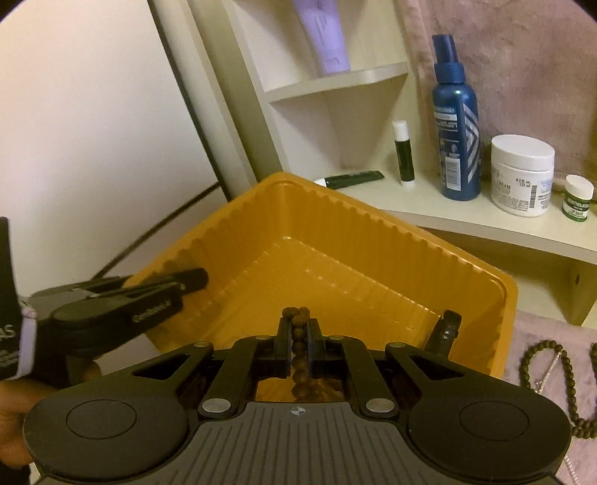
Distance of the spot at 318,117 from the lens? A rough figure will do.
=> That's 0.31 metres.
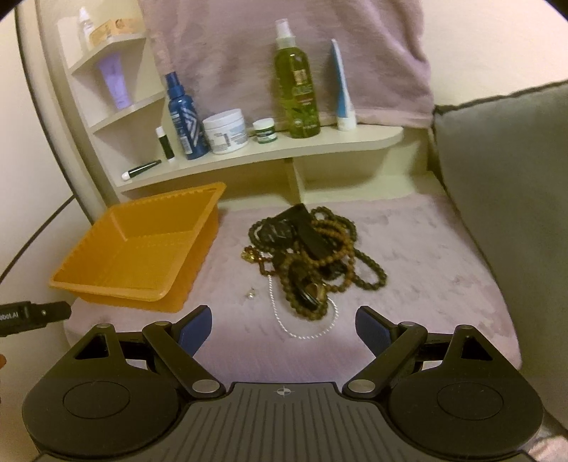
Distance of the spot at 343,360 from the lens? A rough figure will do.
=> That's 0.21 metres.
